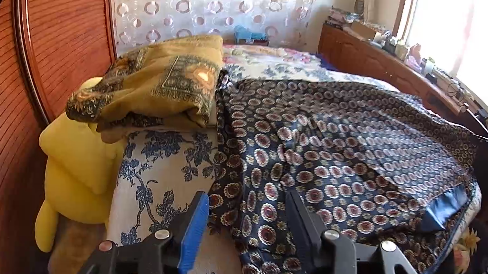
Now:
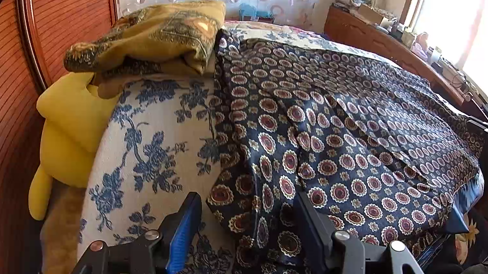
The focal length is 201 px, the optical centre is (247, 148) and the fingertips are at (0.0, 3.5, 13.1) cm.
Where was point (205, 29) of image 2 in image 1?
[205, 80]
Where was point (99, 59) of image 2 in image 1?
[102, 112]
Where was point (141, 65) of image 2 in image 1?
[145, 118]
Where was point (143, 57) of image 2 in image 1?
[146, 112]
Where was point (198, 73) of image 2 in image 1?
[201, 127]
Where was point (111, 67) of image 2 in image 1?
[114, 119]
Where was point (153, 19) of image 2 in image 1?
[152, 66]
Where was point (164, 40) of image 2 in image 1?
[166, 97]
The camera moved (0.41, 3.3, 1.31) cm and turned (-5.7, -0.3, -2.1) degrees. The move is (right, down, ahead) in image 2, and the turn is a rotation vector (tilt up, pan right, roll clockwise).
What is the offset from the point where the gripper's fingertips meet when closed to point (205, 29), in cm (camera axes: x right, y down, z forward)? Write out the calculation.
Match in image 1: (205, 80)
Lens distortion: too large to triangulate
Depth ≈ 18.5 cm
Right of the camera ≈ -4.5 cm
Down from the camera ≈ -12.9 cm
Offset = (right, down, depth) - fingertips = (-4.5, -12.9, 18.5) - (0.0, 3.5, 13.1) = (-4.5, -16.4, 5.4) cm
If I closed now, would that point be between the fingertips? no
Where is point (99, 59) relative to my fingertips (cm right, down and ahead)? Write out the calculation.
Match in image 1: (102, 112)
Lens distortion: too large to triangulate
Depth ≈ 14.7 cm
Right of the camera ≈ -15.0 cm
Down from the camera ≈ -9.2 cm
Offset = (right, down, depth) - fingertips = (-15.0, -9.2, 14.7) - (0.0, 3.5, 13.1) = (-15.0, -12.7, 1.6) cm
If I closed now, would that point be between the fingertips? no
